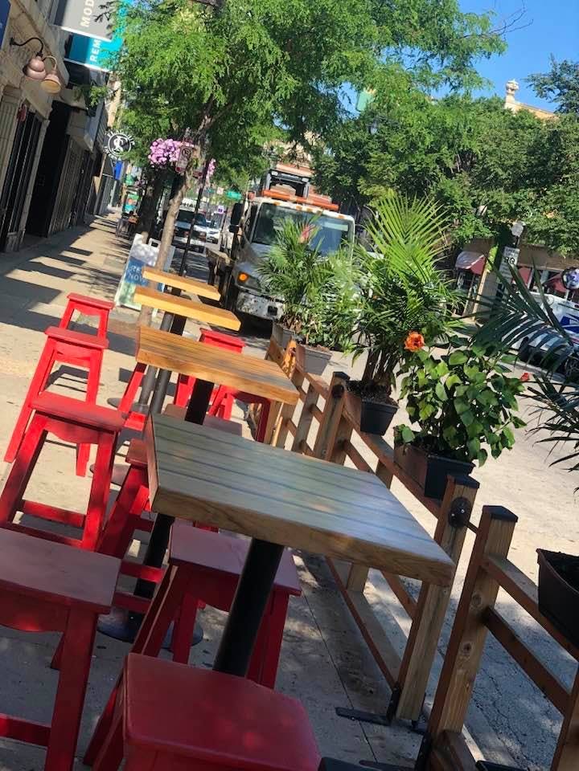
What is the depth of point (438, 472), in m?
4.69
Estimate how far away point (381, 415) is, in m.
5.99
